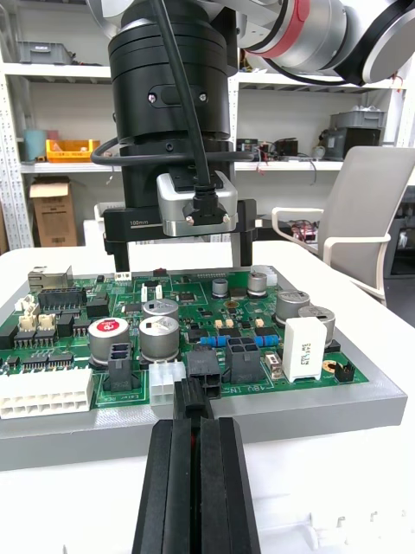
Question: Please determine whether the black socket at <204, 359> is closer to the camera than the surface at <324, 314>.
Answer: yes

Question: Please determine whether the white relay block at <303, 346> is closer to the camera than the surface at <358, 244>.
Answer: yes

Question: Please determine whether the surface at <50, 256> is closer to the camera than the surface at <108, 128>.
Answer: yes

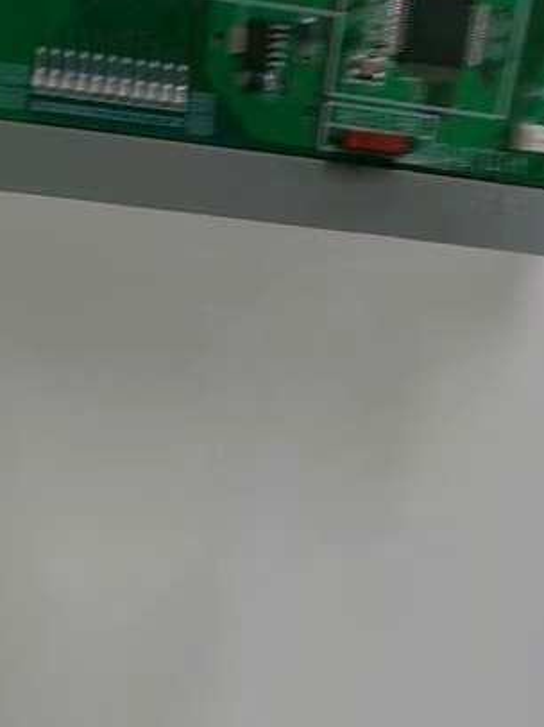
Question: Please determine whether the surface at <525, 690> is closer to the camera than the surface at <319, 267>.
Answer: no

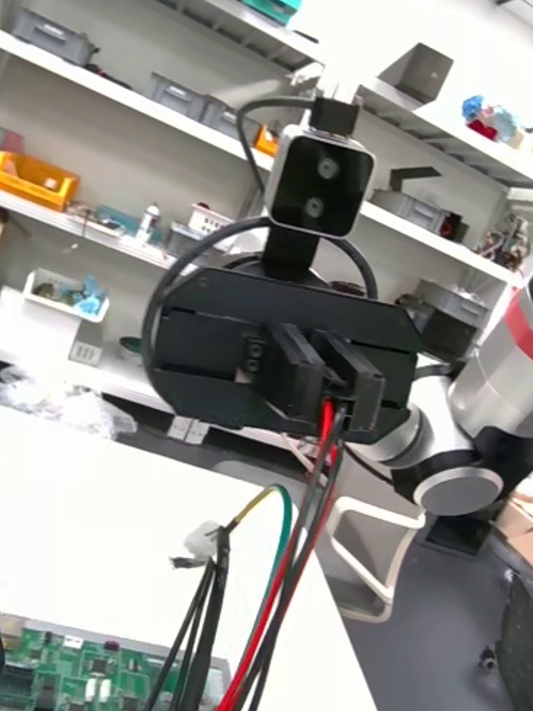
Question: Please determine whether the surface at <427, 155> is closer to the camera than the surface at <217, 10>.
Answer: no

